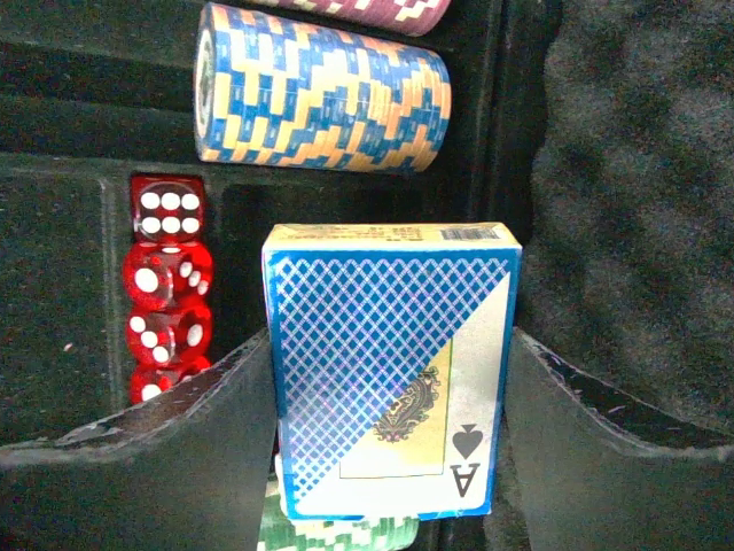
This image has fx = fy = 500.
Taking the spot at pixel (574,472) as the closer one, how much farther is the spot at pixel (568,245)?
0.082 m

Taking the spot at pixel (314,311) as the closer one, how much farther is the spot at pixel (483,511)?
0.027 m

Taking the spot at pixel (405,286) as the closer one, how much farther is the spot at pixel (299,185)?
0.035 m

What's the straight distance from the spot at pixel (299,185) over to the spot at pixel (574,472)?
0.112 m

depth from camera for the spot at pixel (421,459)
0.141 m

